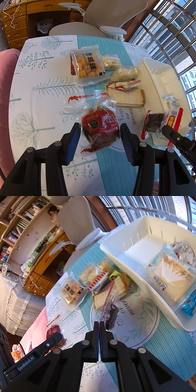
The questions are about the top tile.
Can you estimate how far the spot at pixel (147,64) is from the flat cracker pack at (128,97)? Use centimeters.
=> Best guess: 17.9 cm.
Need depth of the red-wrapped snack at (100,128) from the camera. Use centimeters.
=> Roughly 10.0 cm from the viewpoint.
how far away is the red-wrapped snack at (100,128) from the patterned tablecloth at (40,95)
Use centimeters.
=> Best guess: 20.6 cm.
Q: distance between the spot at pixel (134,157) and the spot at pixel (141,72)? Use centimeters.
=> About 30.3 cm apart.
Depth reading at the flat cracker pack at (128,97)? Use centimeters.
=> It's about 27.7 cm away.
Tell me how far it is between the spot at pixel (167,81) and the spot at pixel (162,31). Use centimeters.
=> roughly 43.4 cm
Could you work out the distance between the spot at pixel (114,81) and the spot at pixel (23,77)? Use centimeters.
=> They're about 28.3 cm apart.
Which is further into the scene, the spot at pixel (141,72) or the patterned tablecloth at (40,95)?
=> Farther: the spot at pixel (141,72)
